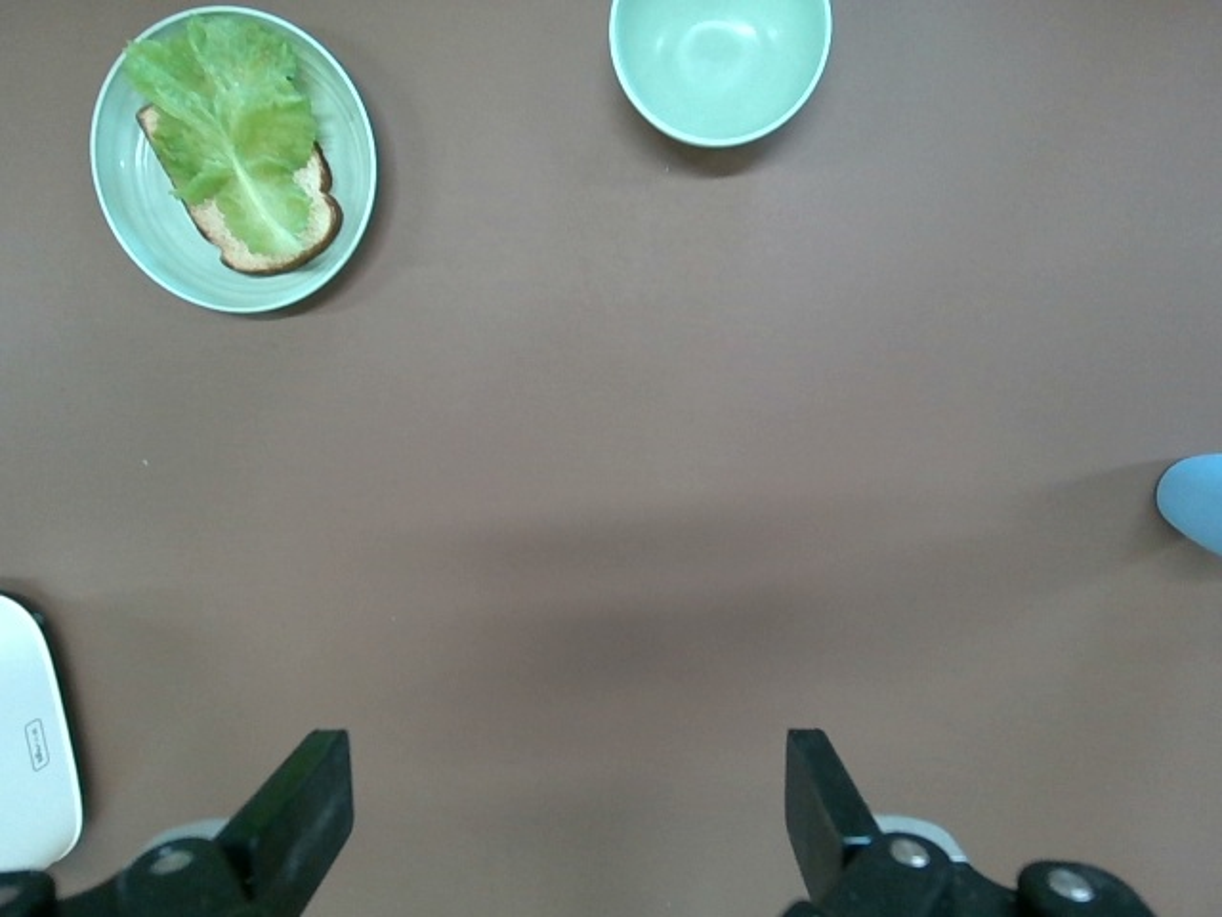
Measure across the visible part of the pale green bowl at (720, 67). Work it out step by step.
Physical span ≈ 12.7 cm
Edges: (615, 74), (821, 74)
Span in pixels = 821 − 615 = 206 px
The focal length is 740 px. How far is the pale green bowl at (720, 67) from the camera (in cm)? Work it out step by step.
Depth = focal length × physical span ÷ span in pixels = 740 × 12.7 ÷ 206 = 45.6 cm
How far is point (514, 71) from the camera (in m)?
0.506
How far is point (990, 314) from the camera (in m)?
0.515
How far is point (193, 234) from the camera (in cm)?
52.6
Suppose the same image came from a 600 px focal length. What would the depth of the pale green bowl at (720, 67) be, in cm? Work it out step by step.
Depth = focal length × physical span ÷ span in pixels = 600 × 12.7 ÷ 206 = 37.0 cm
